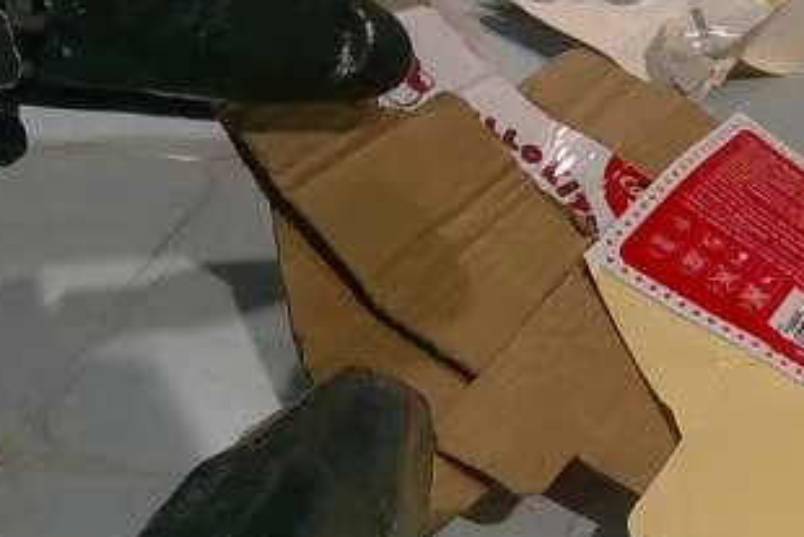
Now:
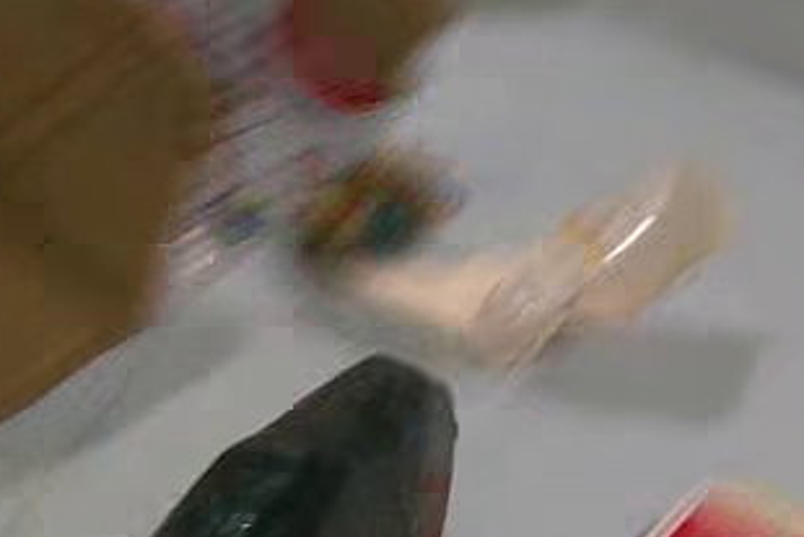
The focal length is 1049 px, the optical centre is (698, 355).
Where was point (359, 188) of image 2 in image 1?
out of view
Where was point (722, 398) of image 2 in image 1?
out of view
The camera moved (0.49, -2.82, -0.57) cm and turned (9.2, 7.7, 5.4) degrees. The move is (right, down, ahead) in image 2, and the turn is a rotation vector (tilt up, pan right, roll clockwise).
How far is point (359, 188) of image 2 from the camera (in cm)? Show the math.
Match in image 1: out of view, so can't triangulate
Estimated depth ≈ 42.3 cm
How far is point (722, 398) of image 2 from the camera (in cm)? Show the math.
Match in image 1: out of view, so can't triangulate
Estimated depth ≈ 40.2 cm
